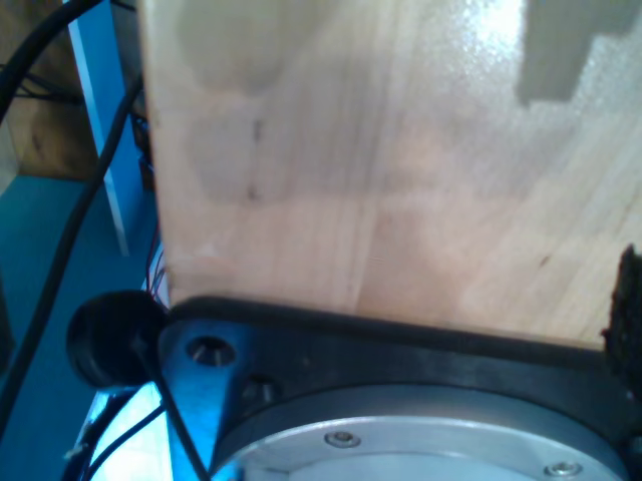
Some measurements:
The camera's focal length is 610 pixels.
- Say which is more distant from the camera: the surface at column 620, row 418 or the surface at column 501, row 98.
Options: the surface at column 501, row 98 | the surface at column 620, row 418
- the surface at column 620, row 418
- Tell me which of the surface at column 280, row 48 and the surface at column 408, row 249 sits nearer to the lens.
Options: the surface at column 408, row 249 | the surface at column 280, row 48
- the surface at column 280, row 48
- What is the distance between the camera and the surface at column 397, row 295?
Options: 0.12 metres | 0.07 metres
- 0.12 metres
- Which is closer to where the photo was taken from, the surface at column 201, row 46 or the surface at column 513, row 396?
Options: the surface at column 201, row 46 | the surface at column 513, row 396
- the surface at column 201, row 46
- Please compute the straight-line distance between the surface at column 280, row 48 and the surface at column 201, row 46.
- 0.01 metres
